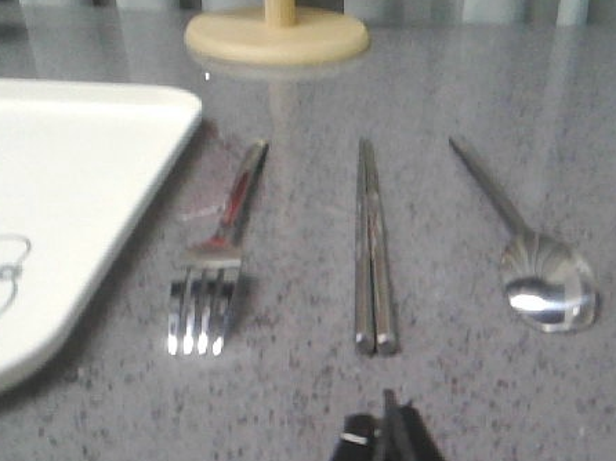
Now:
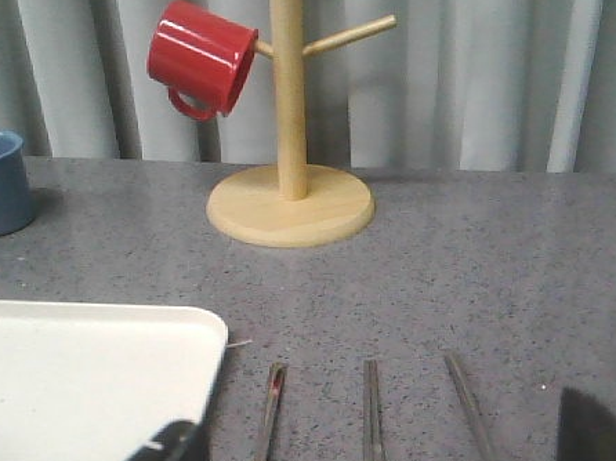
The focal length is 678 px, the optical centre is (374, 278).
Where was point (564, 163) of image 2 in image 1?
[574, 18]
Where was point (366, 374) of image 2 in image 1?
[360, 148]
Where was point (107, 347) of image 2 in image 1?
[64, 122]
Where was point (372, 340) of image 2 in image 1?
[367, 128]
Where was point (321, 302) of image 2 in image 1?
[309, 102]
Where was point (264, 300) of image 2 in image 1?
[246, 98]
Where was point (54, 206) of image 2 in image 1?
[17, 35]
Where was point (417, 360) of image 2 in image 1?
[418, 142]
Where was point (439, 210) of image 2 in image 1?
[441, 45]
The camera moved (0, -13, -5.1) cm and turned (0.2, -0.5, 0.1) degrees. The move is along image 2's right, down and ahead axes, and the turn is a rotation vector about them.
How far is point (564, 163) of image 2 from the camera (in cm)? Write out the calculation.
Match in image 1: (574, 18)
Lens distortion: small
Without the rotation = (574, 18) rotated by (-0.2, 0.5, -0.1) degrees = (580, 20)
Disparity in y = 20 - 163 = -143 px
Pixels from centre = 20 - 278 = -258 px
Depth = (focal length * move down - pixels from centre * move ahead) / disparity = (678 * (-13) - (-258) * (-5.1)) / (-143) = (-8814 - 1315.8) / (-143) = -10129.8 / (-143) = 70.8 cm
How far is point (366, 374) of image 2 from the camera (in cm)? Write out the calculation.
Match in image 1: (360, 148)
Lens distortion: small
Without the rotation = (360, 148) rotated by (-0.2, 0.5, -0.1) degrees = (366, 150)
Disparity in y = 150 - 374 = -224 px
Pixels from centre = 150 - 278 = -128 px
Depth = (focal length * move down - pixels from centre * move ahead) / disparity = (678 * (-13) - (-128) * (-5.1)) / (-224) = (-8814 - 652.8) / (-224) = -9466.8 / (-224) = 42.3 cm
